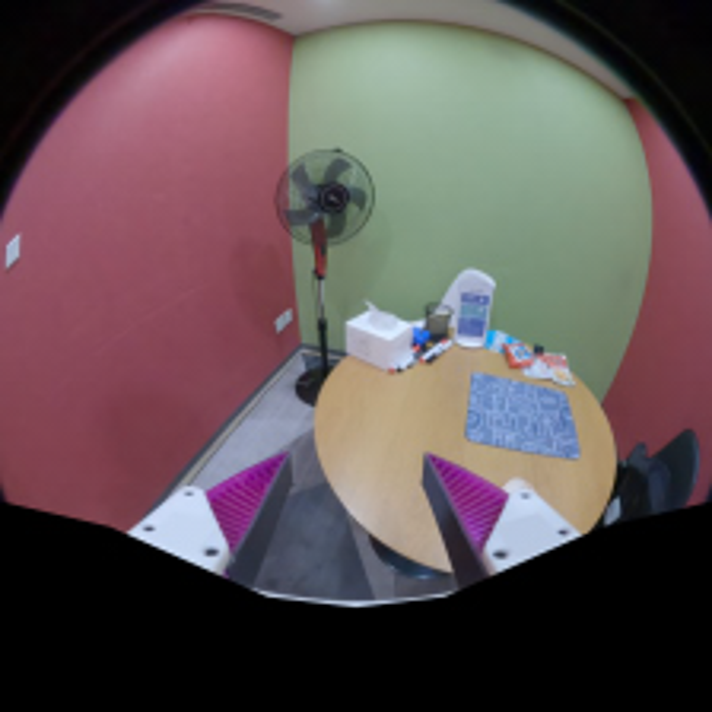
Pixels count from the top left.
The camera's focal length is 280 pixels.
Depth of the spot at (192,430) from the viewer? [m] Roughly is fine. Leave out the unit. 1.18
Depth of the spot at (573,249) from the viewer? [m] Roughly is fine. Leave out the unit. 1.12
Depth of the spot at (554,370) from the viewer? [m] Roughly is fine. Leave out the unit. 0.70
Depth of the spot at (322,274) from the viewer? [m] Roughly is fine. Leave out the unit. 1.31
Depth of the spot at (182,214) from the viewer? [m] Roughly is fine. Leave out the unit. 0.87
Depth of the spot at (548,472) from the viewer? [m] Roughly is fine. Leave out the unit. 0.42
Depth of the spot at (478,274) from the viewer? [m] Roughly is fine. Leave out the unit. 1.21
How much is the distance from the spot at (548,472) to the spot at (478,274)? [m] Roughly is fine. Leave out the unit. 1.02
